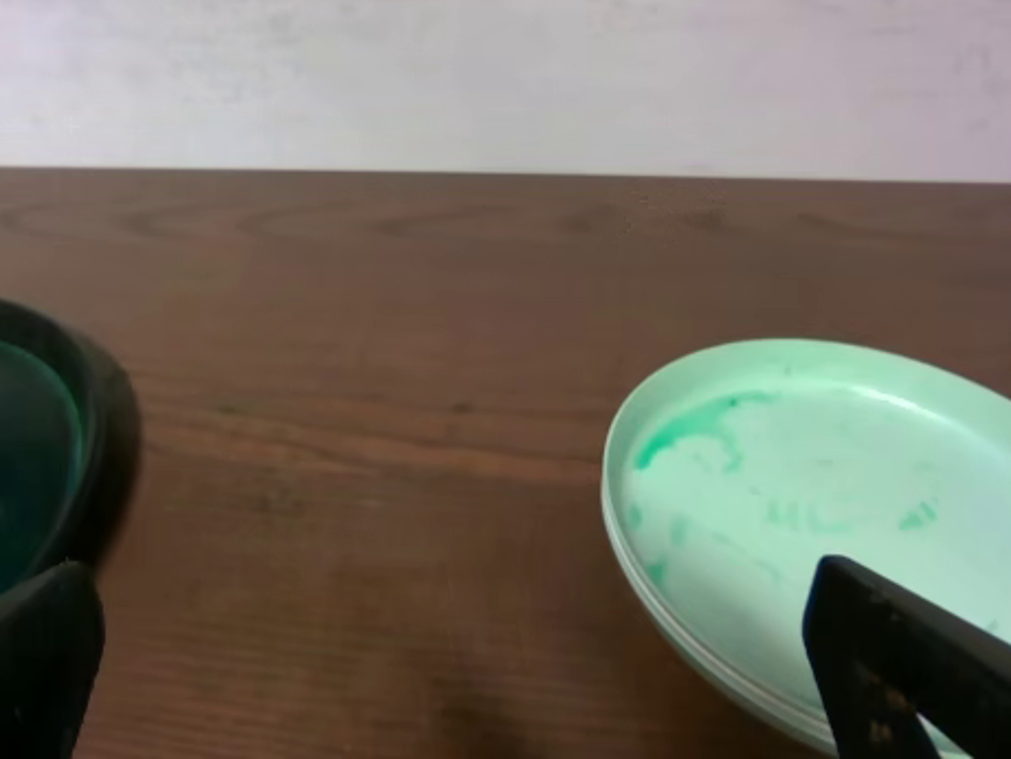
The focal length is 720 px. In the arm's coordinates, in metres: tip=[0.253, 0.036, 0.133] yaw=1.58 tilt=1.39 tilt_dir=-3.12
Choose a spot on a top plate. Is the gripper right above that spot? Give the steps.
Top plate: pixel (886, 515)
Where the gripper would land: below the image
Gap right in the image ≈ 0.163 m
Gap up in the image ≈ 0.132 m
Image right, in the arm's axes = (cos(yaw), sin(yaw)) = (cos(1.58), sin(1.58)) = (-0.009, 1.000)
Image up, in the arm's axes = (-sin(yaw), cos(yaw)) = (-1.000, -0.009)
Move = gap right * image right + gap up * image up = 0.163 * (-0.009, 1.000) + 0.132 * (-1.000, -0.009) = (-0.133, 0.162) m
Target = tip + move = (0.253, 0.036) + (-0.133, 0.162) = (0.120, 0.198) m
Distance to move = sqrt((-0.133)^2 + 0.162^2) = 0.210 m
Lined up (within 0.02 m)? 0.210 >= 0.02, so no
